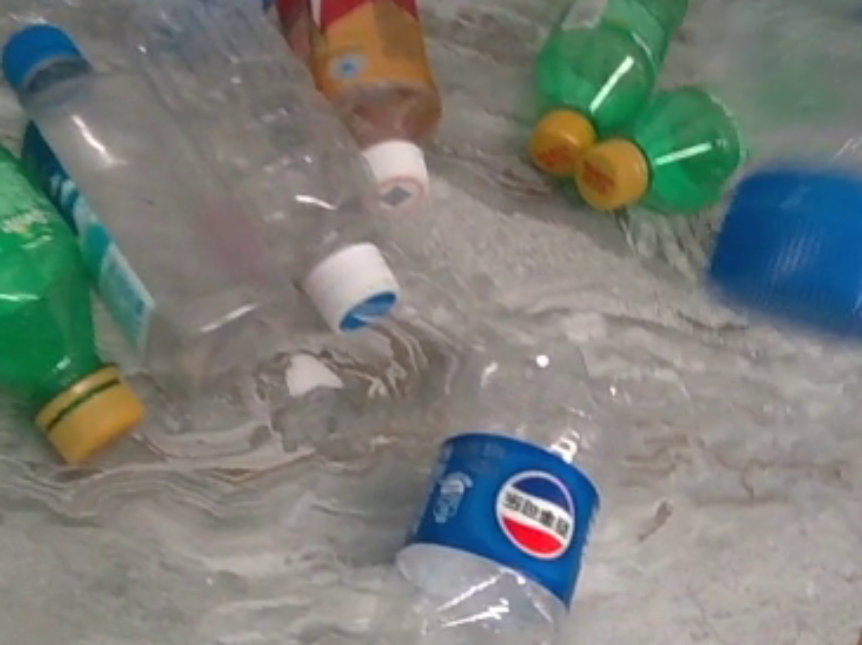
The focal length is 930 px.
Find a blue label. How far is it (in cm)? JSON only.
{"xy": [507, 502], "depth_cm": 28.2}
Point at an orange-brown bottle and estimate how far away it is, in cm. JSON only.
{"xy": [349, 15], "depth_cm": 39.8}
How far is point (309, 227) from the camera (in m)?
0.34
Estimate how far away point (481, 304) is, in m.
0.40
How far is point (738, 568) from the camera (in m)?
0.36
